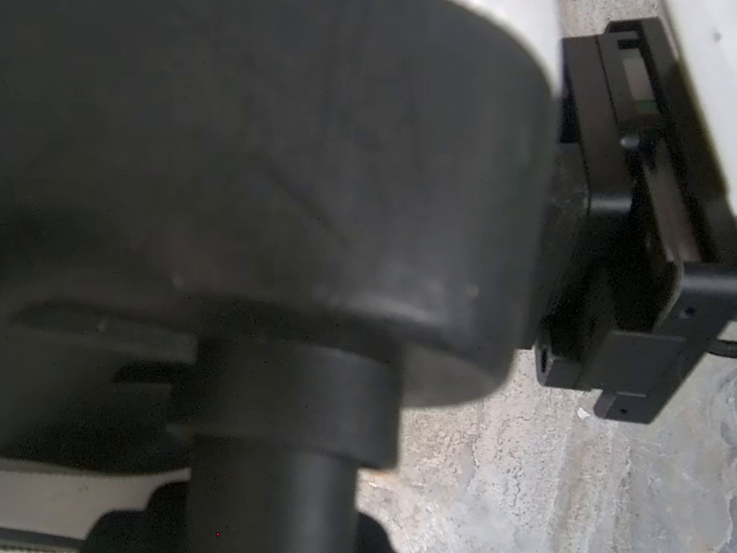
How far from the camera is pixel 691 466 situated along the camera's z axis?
0.367 metres

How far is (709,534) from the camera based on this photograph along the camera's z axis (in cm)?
36.1

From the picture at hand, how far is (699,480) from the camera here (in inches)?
14.45

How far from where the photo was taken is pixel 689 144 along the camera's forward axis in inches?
5.55

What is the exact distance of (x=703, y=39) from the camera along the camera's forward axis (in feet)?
0.405

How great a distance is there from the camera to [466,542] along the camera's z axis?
0.952 ft

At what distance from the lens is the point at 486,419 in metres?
0.312

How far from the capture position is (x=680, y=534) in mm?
352

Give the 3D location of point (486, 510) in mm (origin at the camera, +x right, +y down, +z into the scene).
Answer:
(55, 112, 300)

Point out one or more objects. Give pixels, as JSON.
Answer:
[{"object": "black corner cap", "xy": [146, 143]}, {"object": "black wheel post", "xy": [279, 516]}]

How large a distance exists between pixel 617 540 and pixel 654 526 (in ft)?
0.087

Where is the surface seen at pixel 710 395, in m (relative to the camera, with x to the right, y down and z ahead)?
(0.195, 0.067, 0.388)
